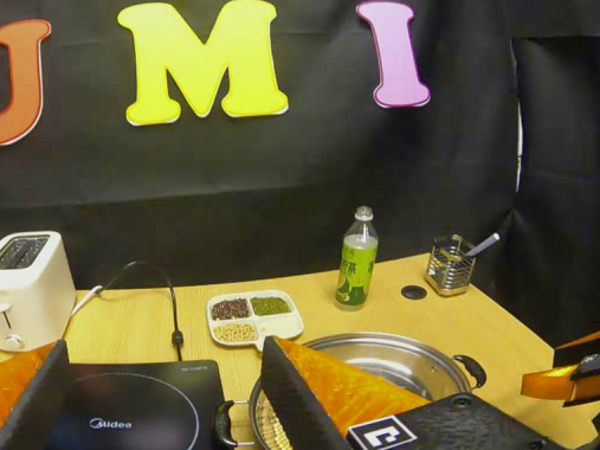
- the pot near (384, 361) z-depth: 458 mm.
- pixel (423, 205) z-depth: 932 mm.
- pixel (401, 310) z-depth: 628 mm.
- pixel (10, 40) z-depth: 492 mm.
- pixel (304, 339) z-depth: 561 mm.
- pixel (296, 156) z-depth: 811 mm.
